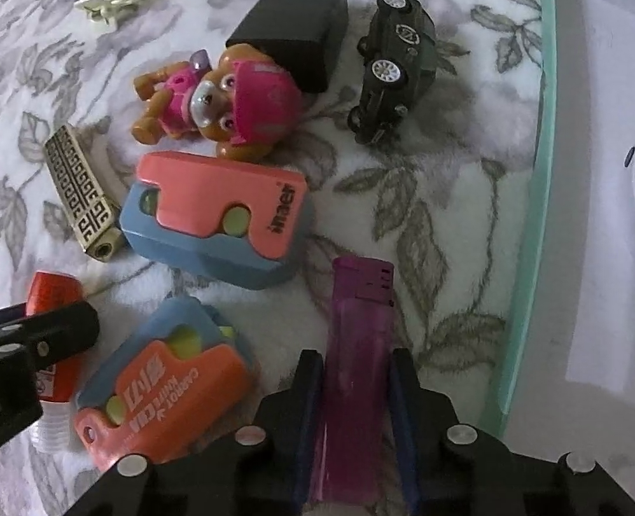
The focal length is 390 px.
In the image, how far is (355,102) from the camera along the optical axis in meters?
0.154

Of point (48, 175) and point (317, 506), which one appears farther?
point (48, 175)

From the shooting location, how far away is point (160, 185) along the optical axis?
132 millimetres

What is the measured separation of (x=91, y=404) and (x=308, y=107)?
143 millimetres

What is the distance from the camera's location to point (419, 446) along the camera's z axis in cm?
7.5

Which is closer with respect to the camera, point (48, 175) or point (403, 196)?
point (403, 196)

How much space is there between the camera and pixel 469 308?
12.4cm

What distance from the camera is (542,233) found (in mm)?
100

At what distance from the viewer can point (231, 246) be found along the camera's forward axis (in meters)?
0.123

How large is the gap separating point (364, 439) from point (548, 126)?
11.8 cm

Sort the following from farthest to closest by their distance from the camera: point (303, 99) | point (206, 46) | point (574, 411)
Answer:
point (206, 46), point (303, 99), point (574, 411)

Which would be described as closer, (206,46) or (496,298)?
(496,298)

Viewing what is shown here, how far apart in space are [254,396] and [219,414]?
0.016 meters

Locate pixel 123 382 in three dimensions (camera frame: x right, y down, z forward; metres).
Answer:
(-0.065, 0.041, 0.114)

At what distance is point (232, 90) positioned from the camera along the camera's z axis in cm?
12.7

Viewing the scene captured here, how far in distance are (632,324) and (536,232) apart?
0.194 feet

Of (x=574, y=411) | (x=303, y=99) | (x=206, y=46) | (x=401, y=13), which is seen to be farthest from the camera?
(x=206, y=46)

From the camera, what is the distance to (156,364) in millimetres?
113

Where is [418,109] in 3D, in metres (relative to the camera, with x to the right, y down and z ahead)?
(0.041, -0.061, 0.149)

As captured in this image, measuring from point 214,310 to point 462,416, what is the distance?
3.66 inches

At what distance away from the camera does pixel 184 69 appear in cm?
14.6

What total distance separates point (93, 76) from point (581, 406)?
289 mm

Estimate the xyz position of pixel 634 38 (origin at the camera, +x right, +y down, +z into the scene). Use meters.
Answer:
(0.180, -0.129, 0.143)
